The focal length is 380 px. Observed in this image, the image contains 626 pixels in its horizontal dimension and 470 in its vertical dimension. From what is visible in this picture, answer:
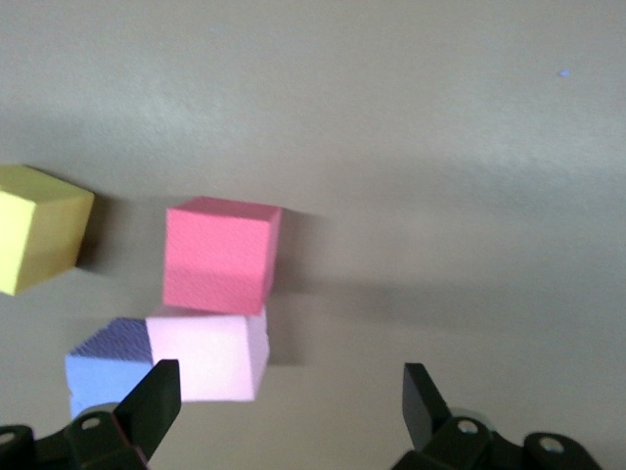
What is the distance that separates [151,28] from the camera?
25.2 cm

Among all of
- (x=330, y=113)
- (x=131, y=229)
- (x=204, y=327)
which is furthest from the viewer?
(x=131, y=229)

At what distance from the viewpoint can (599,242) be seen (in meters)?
0.272

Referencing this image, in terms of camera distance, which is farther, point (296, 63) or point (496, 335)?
point (496, 335)

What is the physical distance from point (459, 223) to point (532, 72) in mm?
109

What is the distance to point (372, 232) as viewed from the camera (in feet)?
0.909

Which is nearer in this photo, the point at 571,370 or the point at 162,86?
the point at 162,86

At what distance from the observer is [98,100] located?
10.37 inches

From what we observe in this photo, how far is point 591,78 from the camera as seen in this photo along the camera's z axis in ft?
0.814

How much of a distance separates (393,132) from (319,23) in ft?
0.284

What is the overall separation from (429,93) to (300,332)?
197 millimetres

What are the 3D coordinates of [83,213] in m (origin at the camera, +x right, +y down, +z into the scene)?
(-0.169, -0.018, 0.274)

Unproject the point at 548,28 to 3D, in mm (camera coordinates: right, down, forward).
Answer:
(150, -136, 243)

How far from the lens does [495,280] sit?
0.923 feet

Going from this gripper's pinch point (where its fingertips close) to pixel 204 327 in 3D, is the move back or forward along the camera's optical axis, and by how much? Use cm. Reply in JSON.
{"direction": "forward", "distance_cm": 7.4}

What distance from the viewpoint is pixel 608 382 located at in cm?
29.6

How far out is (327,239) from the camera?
0.280 meters

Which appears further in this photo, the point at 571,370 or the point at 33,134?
the point at 571,370

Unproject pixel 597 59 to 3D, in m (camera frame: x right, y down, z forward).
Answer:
(0.183, -0.117, 0.245)

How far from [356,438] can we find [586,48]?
1.087ft

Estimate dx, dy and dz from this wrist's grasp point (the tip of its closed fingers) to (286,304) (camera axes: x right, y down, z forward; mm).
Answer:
(-13, -12, 128)

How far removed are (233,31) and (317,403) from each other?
11.23 inches

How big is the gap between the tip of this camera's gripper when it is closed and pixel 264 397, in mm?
165

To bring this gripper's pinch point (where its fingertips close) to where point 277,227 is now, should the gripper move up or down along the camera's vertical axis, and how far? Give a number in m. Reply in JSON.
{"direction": "up", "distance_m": 0.070}

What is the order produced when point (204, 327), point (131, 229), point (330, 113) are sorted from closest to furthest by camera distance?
point (204, 327) < point (330, 113) < point (131, 229)

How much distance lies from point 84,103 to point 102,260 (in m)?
0.115

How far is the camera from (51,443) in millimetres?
104
